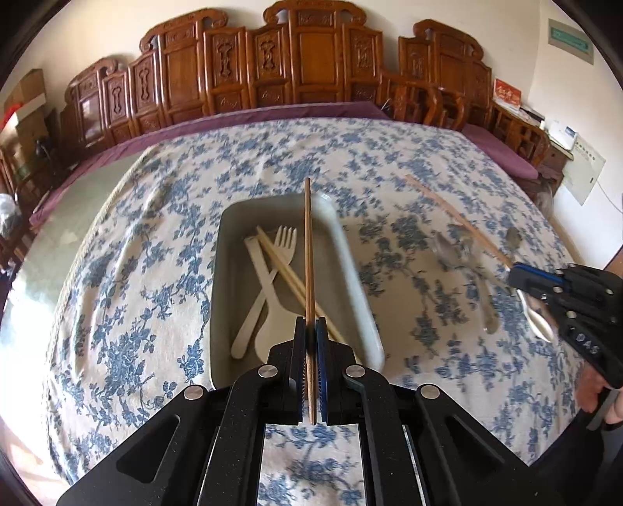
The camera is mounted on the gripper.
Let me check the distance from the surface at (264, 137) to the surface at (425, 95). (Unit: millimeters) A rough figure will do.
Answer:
684 mm
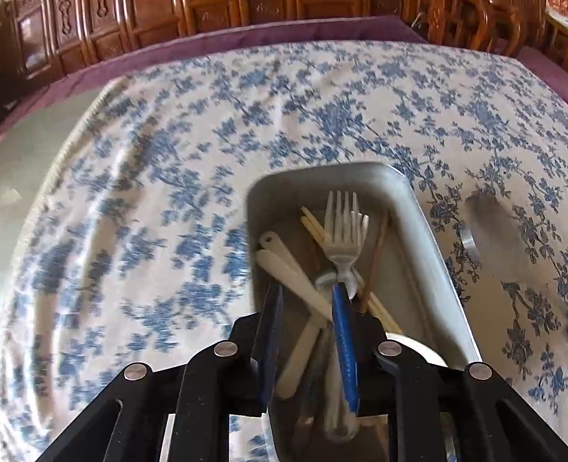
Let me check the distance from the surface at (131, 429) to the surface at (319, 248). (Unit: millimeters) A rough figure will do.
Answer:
201 mm
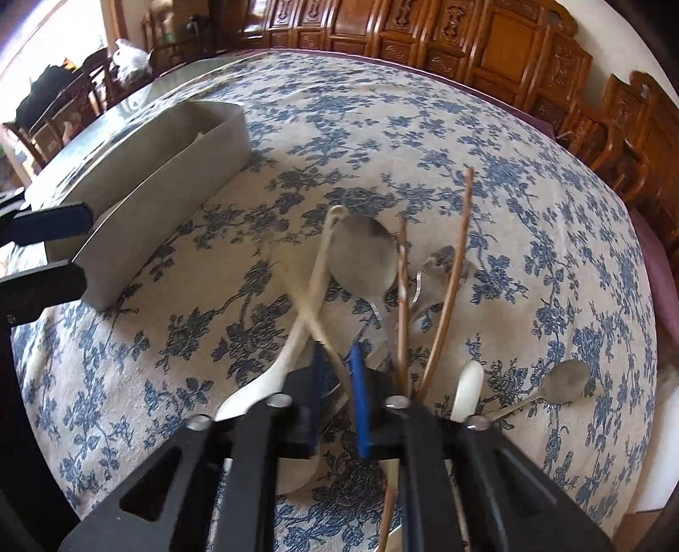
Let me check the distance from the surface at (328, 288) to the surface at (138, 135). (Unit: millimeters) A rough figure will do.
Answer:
256 mm
